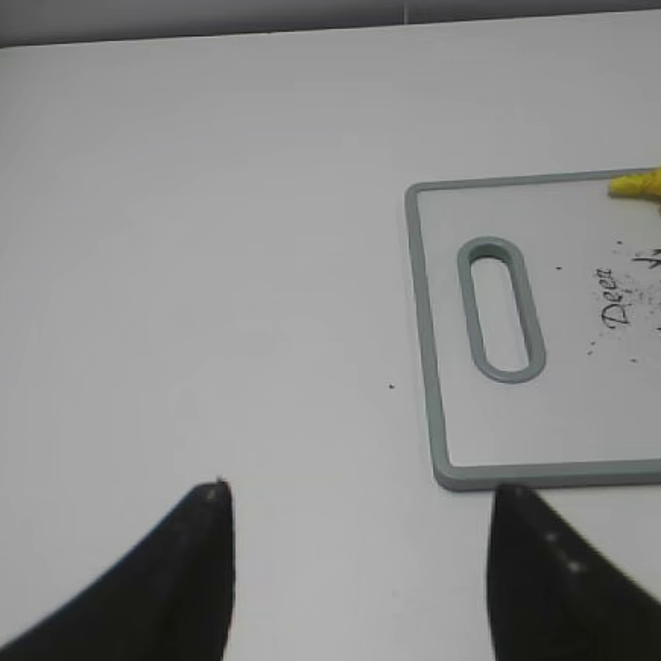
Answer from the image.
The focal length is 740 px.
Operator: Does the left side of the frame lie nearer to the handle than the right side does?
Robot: no
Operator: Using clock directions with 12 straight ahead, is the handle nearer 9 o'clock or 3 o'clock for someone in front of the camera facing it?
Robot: 9 o'clock
